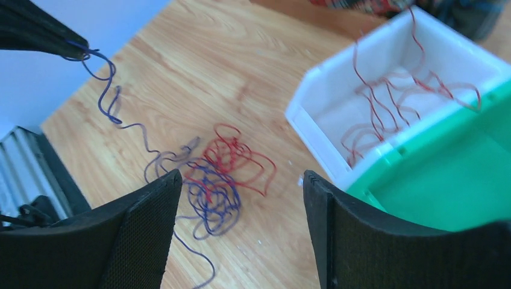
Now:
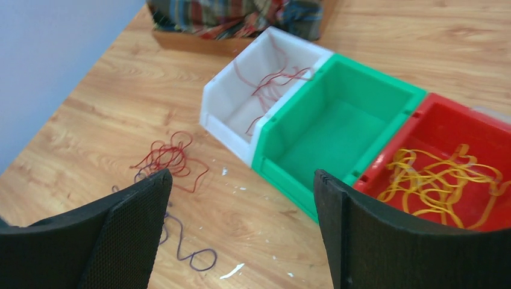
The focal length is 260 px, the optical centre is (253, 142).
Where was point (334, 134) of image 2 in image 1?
[464, 180]
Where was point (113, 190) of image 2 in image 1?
[165, 162]
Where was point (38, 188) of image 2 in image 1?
[92, 131]
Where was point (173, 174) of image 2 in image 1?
[239, 167]
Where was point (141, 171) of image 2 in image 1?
[201, 149]
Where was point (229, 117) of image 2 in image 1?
[320, 114]
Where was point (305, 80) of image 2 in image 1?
[460, 104]
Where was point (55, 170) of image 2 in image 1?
[112, 117]
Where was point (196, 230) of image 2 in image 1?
[253, 242]
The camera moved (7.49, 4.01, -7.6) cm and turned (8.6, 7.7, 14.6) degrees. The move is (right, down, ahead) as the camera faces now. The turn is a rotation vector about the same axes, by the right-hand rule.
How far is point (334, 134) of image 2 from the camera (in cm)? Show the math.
Match in image 1: (464, 180)
Lens distortion: small
Corrected for the turn = (464, 180) rotated by (-8.6, -7.7, -14.6) degrees = (422, 168)
Parallax in x = 422 - 334 = 88 px
Pixels from centre = 422 - 253 = 169 px
Depth = (focal length · move right - pixels from centre · move ahead) / parallax = (260 · 7.49 - 169 · (-7.6)) / 88 = (1947.4 - (-1284.4)) / 88 = 3231.8 / 88 = 36.7 cm
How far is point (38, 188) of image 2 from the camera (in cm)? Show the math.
Match in image 1: (92, 131)
Lens distortion: small
Corrected for the turn = (92, 131) rotated by (-8.6, -7.7, -14.6) degrees = (44, 222)
Parallax in y = 222 - 188 = 34 px
Pixels from centre = 222 - 142 = 80 px
Depth = (focal length · move down - pixels from centre · move ahead) / parallax = (260 · 4.01 - 80 · (-7.6)) / 34 = (1042.6 - (-608)) / 34 = 1650.6 / 34 = 48.5 cm
